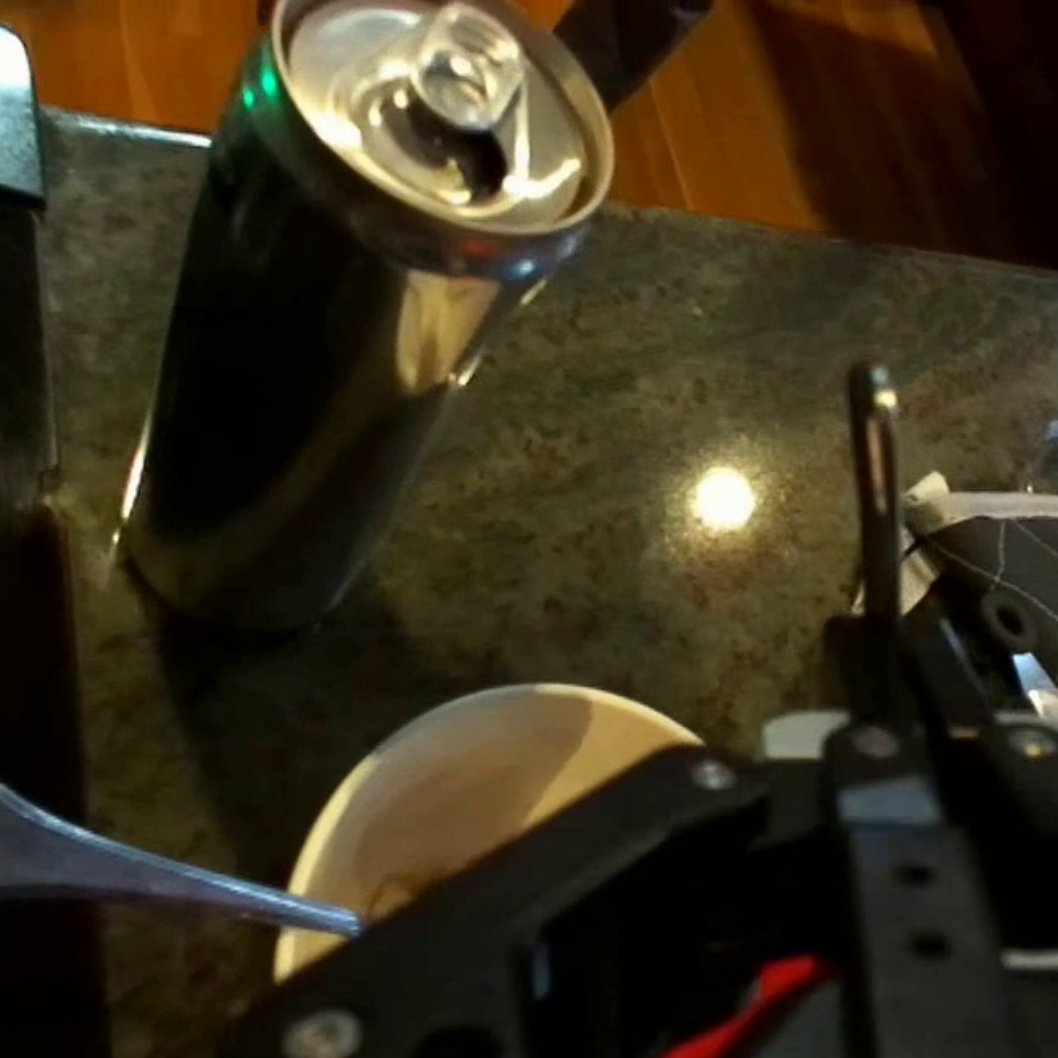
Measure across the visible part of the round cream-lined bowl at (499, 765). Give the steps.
Physical size ≈ 7.8 cm
Edge pixels: (292, 873), (621, 696)
Size in pixels = √((621 − 292)² + (873 − 696)²) = 374 px
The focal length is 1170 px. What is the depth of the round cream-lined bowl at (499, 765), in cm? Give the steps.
Depth = focal length × physical size ÷ size in pixels = 1170 × 7.8 ÷ 374 = 24.4 cm
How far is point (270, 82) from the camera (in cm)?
16.8
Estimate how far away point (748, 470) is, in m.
0.400
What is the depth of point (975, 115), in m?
2.196
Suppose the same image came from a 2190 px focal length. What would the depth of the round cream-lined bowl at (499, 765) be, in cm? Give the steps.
Depth = focal length × physical size ÷ size in pixels = 2190 × 7.8 ÷ 374 = 45.7 cm
